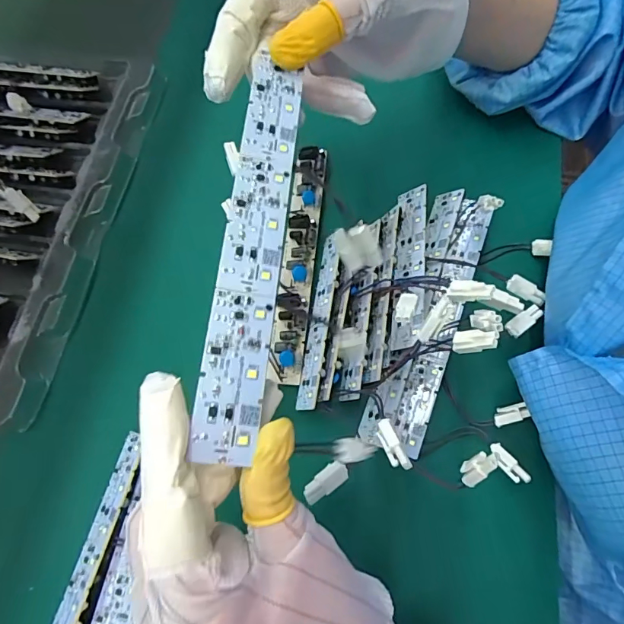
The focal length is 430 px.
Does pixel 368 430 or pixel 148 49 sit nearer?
pixel 368 430

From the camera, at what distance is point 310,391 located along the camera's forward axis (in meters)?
0.27

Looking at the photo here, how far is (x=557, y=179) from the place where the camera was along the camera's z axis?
0.36 m

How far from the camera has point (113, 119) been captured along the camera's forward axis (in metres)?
0.35

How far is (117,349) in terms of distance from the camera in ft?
1.10

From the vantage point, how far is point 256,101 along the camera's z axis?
201 millimetres

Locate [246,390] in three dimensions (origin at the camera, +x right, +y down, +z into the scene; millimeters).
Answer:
(-24, 29, 158)

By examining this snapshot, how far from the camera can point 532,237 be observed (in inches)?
14.55

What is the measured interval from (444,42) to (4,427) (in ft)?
1.18

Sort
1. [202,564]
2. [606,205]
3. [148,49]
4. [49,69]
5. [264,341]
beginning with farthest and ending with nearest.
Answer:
[148,49]
[49,69]
[606,205]
[264,341]
[202,564]

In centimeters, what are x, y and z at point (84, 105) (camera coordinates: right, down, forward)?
(-19.6, -17.8, 37.0)

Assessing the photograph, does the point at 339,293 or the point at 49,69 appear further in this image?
the point at 49,69

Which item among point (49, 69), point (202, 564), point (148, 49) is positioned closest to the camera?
point (202, 564)

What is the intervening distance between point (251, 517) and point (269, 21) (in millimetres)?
239

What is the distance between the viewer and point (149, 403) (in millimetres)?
144

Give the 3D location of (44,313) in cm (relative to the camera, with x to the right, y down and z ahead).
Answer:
(-18.3, 0.1, 29.4)

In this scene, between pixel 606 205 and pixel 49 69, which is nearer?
pixel 606 205

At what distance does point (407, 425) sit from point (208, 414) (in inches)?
6.30

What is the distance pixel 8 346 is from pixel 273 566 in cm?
24.9

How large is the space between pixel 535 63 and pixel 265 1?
21.2cm

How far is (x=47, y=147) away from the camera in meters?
0.35

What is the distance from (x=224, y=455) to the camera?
0.15 meters

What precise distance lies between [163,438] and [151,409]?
1.2 centimetres
